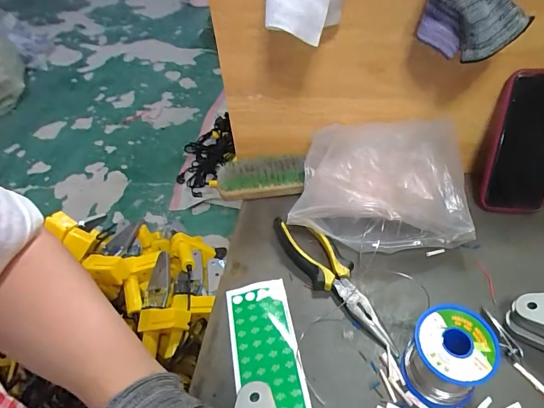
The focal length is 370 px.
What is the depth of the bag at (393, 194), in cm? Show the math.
Opposite edges: (287, 219), (472, 220)
Physical span across the line of sight ≈ 22.2 cm
Span in pixels = √((472 - 287)² + (220 - 219)²) = 185 px
Depth = focal length · physical span / span in pixels = 370 · 22.2 / 185 = 44.4 cm
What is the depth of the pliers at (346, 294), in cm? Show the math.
Opposite edges: (274, 222), (398, 352)
Physical span across the line of sight ≈ 19.1 cm
Span in pixels = √((398 - 274)² + (352 - 222)²) = 180 px
Depth = focal length · physical span / span in pixels = 370 · 19.1 / 180 = 39.3 cm
